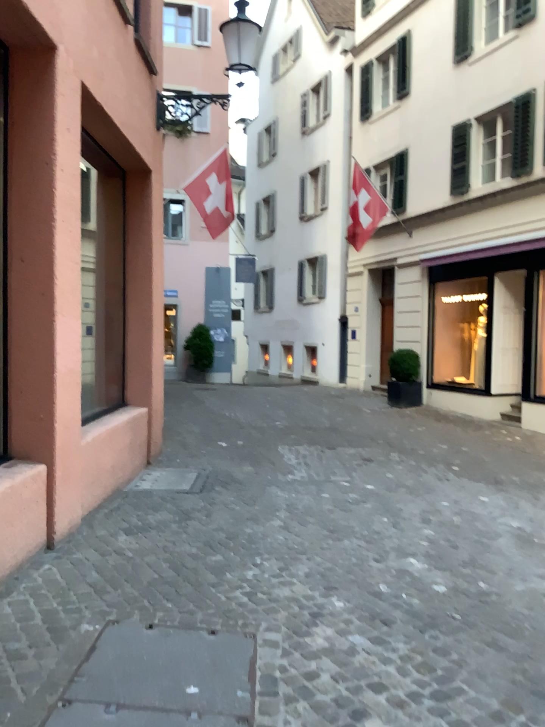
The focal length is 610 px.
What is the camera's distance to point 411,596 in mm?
3434

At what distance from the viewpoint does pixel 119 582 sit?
10.8 feet

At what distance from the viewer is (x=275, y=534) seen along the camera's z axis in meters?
4.34

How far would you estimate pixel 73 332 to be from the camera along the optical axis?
420 centimetres

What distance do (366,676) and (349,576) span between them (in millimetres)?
1101

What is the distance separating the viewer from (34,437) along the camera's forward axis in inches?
153

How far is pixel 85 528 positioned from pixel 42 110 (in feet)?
9.03

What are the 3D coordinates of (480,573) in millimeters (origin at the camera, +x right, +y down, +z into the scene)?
(1345, 1408, 3914)

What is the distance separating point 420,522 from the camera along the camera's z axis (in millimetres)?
4859

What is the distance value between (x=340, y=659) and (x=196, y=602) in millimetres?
838

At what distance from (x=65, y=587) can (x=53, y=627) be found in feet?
1.46

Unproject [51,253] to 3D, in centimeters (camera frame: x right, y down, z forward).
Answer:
(-141, -66, 389)

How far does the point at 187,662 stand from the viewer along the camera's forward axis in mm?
2535

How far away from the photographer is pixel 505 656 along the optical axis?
9.30ft

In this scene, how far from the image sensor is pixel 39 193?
3.85m

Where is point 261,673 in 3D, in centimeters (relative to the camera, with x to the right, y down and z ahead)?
(-4, 131, 250)
